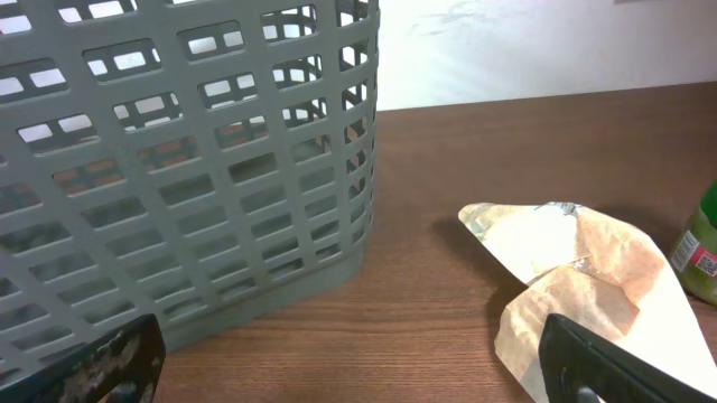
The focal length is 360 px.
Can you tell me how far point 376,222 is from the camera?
0.382 m

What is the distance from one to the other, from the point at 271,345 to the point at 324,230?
0.099 meters

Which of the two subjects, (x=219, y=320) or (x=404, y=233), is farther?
(x=404, y=233)

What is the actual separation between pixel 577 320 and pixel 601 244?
5.8cm

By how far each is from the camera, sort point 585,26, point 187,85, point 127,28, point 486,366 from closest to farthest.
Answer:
point 127,28
point 187,85
point 486,366
point 585,26

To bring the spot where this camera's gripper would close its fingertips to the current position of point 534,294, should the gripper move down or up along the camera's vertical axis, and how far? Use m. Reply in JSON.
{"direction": "down", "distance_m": 0.030}

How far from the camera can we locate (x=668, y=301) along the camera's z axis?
191 mm

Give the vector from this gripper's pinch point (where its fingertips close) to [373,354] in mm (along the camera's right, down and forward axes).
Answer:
(13, 77, 168)

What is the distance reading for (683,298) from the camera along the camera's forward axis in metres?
0.190

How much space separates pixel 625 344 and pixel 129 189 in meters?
0.266

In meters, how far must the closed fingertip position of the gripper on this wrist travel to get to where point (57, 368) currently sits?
0.061

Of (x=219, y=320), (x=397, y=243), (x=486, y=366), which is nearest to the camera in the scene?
(x=486, y=366)

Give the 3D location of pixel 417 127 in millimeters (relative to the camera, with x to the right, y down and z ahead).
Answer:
(94, -110, 549)

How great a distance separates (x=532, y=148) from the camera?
0.464m

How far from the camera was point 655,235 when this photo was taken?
0.322 metres

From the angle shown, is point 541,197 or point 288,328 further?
point 541,197

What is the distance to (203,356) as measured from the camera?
277 mm

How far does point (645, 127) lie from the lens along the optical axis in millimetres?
473

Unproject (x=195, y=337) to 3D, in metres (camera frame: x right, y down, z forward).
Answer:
(-0.125, 0.108, 0.282)

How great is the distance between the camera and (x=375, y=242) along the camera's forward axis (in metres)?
0.357

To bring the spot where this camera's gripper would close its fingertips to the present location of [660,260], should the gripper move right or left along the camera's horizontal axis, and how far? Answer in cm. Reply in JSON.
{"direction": "right", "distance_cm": 16.6}

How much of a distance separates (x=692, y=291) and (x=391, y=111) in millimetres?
445

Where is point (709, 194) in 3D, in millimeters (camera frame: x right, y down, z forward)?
(245, -4, 249)

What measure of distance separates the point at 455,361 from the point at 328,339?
9.3 centimetres

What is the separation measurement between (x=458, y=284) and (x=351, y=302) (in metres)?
0.091

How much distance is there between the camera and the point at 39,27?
0.421ft

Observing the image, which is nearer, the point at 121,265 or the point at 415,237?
the point at 121,265
